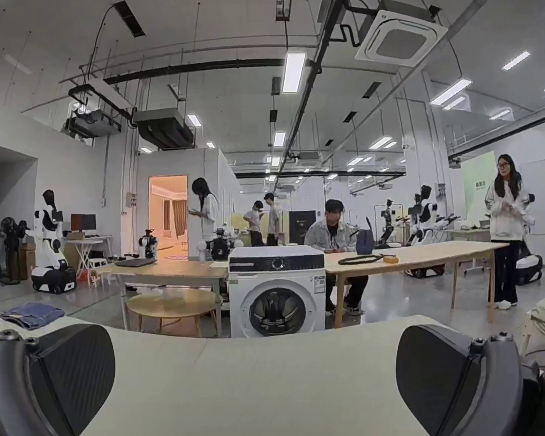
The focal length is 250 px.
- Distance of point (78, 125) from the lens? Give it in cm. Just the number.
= 436.4
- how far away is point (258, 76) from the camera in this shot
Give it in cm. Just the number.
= 657.0
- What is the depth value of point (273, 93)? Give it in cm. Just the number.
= 751.5
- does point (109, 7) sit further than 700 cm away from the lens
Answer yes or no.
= no
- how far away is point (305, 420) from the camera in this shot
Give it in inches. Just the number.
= 18.7
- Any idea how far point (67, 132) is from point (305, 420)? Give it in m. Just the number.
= 6.899
